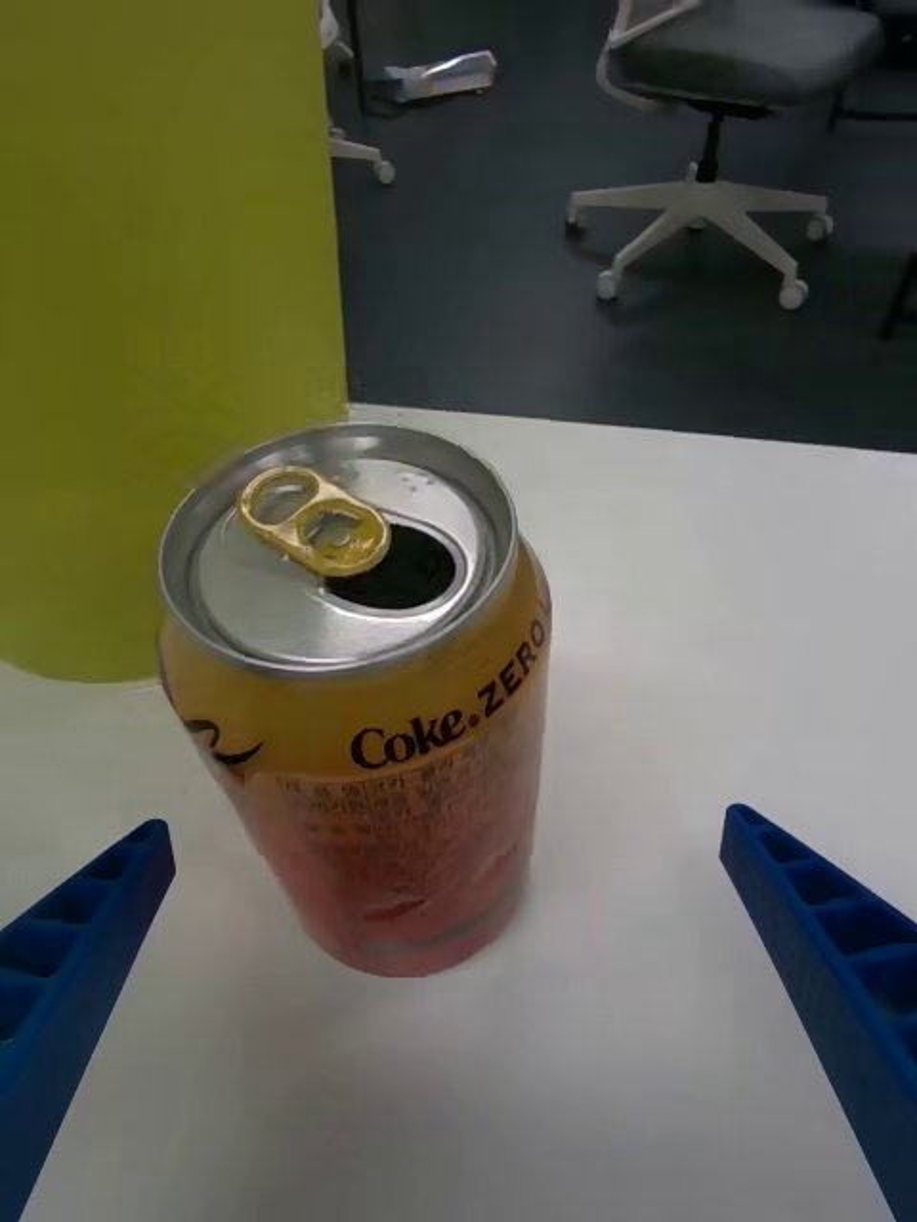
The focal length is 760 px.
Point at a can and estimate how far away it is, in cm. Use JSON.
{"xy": [363, 705], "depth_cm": 10.2}
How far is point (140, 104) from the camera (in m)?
0.145
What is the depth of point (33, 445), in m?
0.184
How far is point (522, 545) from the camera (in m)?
0.116
